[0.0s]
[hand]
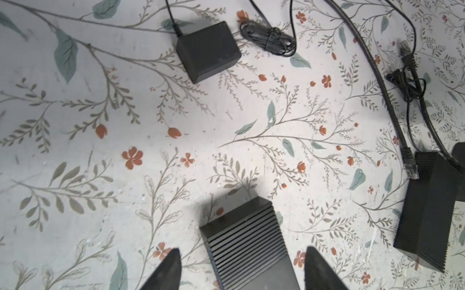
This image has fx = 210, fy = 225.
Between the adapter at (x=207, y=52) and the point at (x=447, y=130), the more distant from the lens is the point at (x=447, y=130).
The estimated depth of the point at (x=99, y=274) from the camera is 17.5 centimetres.
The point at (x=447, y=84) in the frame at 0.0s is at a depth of 36.2 centimetres.
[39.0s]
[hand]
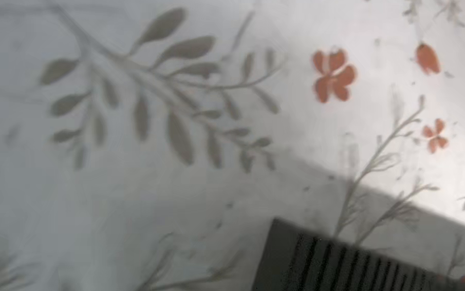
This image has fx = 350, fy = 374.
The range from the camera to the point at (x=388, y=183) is 11.2 centimetres.
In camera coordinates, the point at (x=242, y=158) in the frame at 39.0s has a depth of 10.6 centimetres.
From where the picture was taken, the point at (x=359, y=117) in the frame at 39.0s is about 11.2 centimetres away.
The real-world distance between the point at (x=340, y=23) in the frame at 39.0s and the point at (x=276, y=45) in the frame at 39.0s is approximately 2.4 centimetres.
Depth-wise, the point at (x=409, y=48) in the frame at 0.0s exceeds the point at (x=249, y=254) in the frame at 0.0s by 14.2 centimetres.
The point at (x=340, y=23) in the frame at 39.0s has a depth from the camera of 11.4 centimetres.
